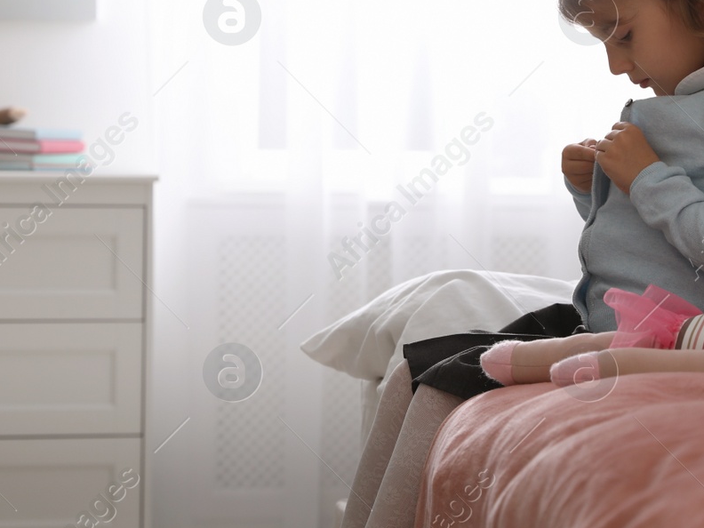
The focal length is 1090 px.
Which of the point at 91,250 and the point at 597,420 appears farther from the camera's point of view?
the point at 91,250

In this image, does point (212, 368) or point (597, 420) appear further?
point (212, 368)

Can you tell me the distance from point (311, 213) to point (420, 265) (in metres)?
0.29

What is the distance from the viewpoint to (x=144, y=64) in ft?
8.41

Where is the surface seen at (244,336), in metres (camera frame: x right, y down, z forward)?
(-0.24, 0.16, 2.52)

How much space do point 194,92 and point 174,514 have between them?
943 millimetres

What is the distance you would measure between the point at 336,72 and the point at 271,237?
0.41 metres

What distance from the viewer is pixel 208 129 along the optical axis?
2.48 m

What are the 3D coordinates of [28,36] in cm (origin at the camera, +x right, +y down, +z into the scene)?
(-75, -53, 255)

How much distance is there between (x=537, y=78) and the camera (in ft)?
8.40

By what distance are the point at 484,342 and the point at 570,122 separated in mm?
1470

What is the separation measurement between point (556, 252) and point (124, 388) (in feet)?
3.45

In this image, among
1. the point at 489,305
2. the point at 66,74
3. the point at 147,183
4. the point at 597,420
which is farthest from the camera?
the point at 66,74

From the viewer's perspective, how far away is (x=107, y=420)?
7.18 feet

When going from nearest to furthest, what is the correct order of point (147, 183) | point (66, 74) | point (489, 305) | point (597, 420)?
point (597, 420), point (489, 305), point (147, 183), point (66, 74)

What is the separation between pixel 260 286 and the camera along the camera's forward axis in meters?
2.53

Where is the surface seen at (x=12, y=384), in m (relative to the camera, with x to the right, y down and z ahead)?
(-0.65, 0.23, 2.17)

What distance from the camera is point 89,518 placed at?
2185 mm

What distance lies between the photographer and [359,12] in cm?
249

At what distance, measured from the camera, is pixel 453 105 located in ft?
8.34

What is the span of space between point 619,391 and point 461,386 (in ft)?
0.91

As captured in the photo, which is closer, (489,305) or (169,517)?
(489,305)

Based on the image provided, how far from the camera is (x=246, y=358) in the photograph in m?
2.53
